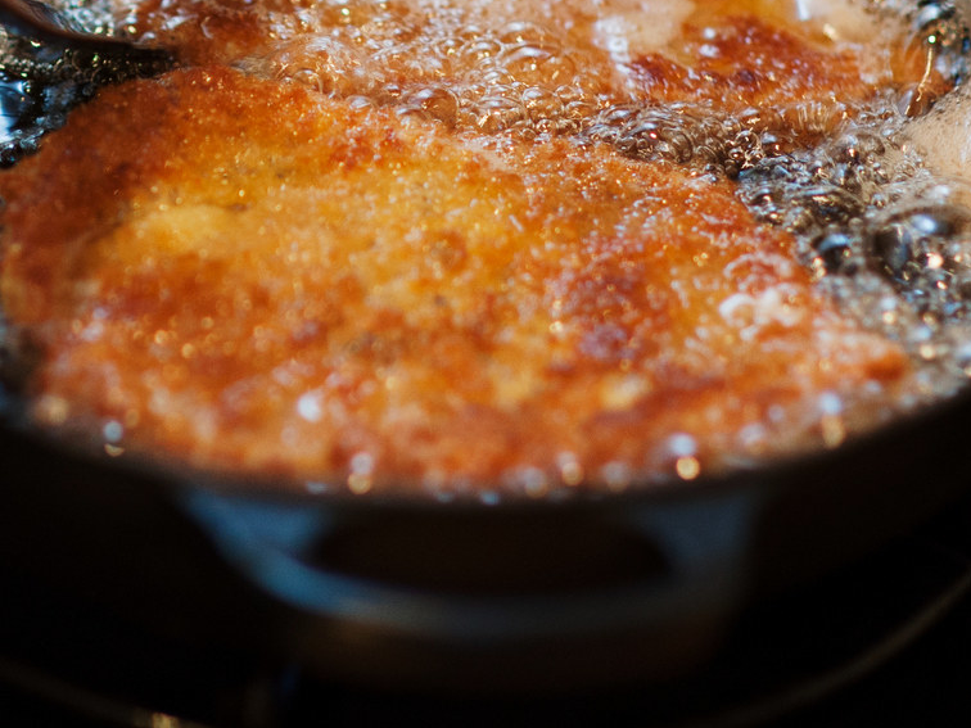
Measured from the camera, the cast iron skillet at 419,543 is 46.5 centimeters away.
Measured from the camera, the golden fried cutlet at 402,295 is 55.6 centimeters away.
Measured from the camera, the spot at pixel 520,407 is 53.4 centimeters away.
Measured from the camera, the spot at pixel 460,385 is 53.7 centimeters away.
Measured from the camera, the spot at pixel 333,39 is 62.4 centimeters away.
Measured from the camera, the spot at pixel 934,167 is 59.6 centimeters away.
